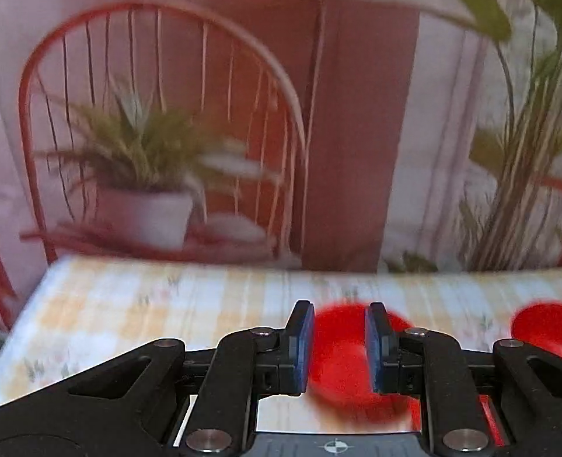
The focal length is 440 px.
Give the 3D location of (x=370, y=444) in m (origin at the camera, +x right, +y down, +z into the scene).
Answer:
(0.013, 0.034, 0.061)

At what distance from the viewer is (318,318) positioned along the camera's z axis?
42.3cm

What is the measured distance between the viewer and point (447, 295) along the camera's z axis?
516 millimetres

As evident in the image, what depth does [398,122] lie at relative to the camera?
509mm

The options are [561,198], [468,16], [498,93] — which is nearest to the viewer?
[468,16]

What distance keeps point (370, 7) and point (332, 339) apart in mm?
357

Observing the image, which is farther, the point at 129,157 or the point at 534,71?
the point at 129,157

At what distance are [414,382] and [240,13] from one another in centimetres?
45.1

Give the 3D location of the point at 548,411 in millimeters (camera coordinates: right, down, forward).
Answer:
(44, 32, 59)

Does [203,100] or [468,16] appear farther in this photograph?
[203,100]

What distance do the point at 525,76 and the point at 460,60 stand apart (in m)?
0.091

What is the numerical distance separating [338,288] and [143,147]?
31.0cm

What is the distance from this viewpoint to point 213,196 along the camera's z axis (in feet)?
1.930

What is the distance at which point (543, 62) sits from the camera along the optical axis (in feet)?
1.431

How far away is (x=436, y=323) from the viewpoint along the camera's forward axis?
0.475m

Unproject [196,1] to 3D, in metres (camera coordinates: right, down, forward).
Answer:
(-0.102, -0.253, 0.440)

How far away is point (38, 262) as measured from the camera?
69.3cm

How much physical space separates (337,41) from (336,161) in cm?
15.5

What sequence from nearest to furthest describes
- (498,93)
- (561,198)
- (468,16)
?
1. (468,16)
2. (498,93)
3. (561,198)

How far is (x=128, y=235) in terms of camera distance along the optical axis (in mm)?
634

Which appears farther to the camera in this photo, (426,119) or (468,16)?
(426,119)

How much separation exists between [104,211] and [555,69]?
2.133 feet

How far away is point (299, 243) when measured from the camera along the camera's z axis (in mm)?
632
